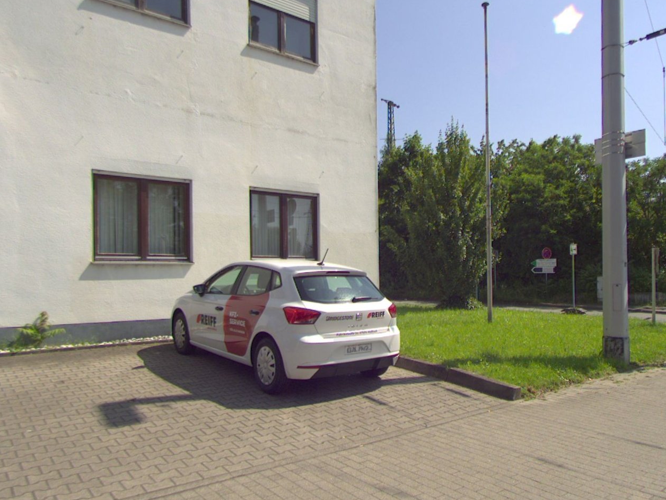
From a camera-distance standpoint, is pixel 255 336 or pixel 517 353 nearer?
pixel 255 336

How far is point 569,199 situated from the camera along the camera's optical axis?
29.2 m

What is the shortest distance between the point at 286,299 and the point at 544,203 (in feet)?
82.9

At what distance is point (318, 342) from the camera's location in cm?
557

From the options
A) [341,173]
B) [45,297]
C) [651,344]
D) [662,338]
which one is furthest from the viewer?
[341,173]

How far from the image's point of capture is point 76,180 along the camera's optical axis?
8748mm

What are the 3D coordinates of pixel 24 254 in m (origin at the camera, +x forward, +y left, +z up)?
(8.25, 4.68, -0.07)

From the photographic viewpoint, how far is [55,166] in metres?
8.58

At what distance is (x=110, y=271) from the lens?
8970 millimetres

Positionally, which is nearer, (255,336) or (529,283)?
(255,336)

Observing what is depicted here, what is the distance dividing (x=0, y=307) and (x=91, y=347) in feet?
4.70

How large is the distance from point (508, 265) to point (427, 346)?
79.1ft

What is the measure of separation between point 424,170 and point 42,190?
12.0m

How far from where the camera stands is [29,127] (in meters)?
8.41

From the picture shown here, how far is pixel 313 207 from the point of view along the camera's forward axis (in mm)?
11609

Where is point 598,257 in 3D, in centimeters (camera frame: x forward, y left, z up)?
(2802, -1448, -40)

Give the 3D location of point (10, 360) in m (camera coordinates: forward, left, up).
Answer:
(7.18, 4.28, -1.43)

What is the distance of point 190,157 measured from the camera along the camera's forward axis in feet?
32.5

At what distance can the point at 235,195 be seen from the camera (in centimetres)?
1040

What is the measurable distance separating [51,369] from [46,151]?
11.6 ft

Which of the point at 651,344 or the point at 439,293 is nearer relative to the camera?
the point at 651,344

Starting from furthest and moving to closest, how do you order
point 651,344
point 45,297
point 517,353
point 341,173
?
1. point 341,173
2. point 651,344
3. point 45,297
4. point 517,353

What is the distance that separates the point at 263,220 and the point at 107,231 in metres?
3.09
